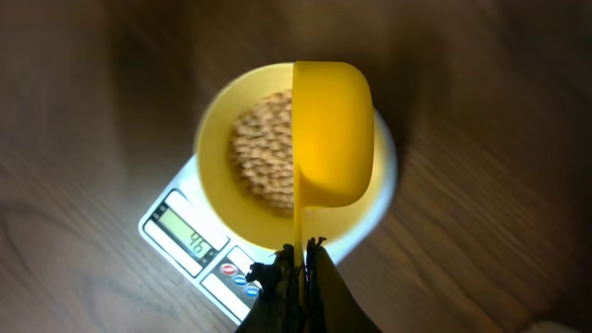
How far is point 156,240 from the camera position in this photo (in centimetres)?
27.2

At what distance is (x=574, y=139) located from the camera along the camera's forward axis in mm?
250

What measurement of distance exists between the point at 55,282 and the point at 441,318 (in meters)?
0.379

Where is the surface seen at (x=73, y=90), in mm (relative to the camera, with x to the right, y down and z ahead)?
(-208, -71, 281)

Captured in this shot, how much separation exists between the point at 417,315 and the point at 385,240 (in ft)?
0.254

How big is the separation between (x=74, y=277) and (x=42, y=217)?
0.067m

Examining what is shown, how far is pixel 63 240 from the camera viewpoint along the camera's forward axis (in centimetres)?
29.6

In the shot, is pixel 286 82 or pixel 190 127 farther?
pixel 190 127

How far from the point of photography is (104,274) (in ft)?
0.971

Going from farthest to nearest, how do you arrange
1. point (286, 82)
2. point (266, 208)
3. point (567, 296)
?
point (567, 296)
point (266, 208)
point (286, 82)

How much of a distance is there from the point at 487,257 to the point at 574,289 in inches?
3.11

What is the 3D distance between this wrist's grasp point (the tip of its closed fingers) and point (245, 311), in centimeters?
20.5

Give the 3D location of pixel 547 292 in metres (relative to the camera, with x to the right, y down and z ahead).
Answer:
(0.225, 0.113, 0.263)

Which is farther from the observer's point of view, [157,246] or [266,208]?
[157,246]

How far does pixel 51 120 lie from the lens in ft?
0.937

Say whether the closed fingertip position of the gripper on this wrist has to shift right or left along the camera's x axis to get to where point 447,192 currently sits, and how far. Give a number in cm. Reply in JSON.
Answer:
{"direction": "right", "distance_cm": 13.6}

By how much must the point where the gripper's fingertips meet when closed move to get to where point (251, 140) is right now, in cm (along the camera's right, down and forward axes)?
(-3.0, -5.3, 12.4)

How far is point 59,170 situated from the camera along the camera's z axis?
0.951 feet

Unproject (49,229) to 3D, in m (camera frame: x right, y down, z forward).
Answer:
(-0.243, 0.065, 0.297)

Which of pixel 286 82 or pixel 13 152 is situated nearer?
pixel 286 82

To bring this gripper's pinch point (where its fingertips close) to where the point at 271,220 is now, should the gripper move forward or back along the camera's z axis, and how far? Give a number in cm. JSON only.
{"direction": "forward", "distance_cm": 12.7}

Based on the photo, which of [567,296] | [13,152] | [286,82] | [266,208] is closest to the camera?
[286,82]

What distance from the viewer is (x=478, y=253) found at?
265mm

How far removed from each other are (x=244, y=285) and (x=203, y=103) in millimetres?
167

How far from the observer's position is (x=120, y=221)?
11.39 inches

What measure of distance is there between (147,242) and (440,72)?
310mm

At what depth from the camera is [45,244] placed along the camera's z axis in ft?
0.979
